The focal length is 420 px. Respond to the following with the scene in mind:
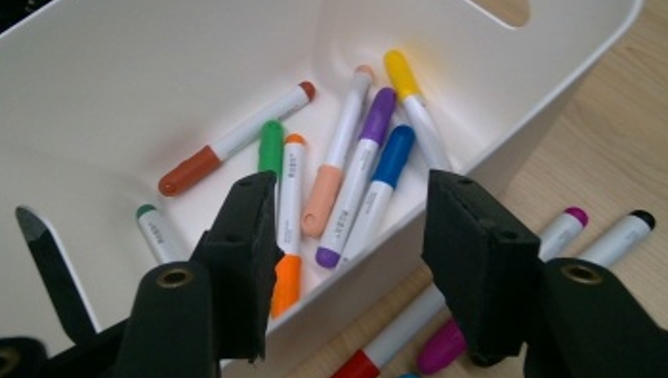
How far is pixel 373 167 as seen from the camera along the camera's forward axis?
0.279 m

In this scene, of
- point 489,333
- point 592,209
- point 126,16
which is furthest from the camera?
point 592,209

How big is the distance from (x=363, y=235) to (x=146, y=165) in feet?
0.515

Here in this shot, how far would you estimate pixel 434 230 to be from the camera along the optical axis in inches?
3.78

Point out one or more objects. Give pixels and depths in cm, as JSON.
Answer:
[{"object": "black-capped marker", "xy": [617, 235], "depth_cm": 25.2}, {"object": "magenta-capped marker", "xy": [562, 233], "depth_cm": 25.1}, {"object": "red-ended marker", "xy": [380, 346], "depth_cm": 23.4}, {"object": "bin wall", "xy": [104, 88], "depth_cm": 22.3}]

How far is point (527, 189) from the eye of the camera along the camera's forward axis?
0.273 metres

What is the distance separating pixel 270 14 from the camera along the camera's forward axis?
26.2 cm

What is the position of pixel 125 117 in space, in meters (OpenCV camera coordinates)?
(-0.127, -0.043, 0.244)

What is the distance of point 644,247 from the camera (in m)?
0.253

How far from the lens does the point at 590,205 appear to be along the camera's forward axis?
10.47 inches

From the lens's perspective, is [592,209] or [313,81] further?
[313,81]

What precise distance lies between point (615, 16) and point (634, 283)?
0.163 metres

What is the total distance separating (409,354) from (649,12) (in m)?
0.308

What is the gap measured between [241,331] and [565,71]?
0.196 m

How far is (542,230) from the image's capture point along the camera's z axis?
262 millimetres

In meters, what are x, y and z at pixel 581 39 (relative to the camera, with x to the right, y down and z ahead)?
(0.108, -0.066, 0.183)

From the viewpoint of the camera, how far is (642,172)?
0.886ft

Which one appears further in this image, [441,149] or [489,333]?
[441,149]
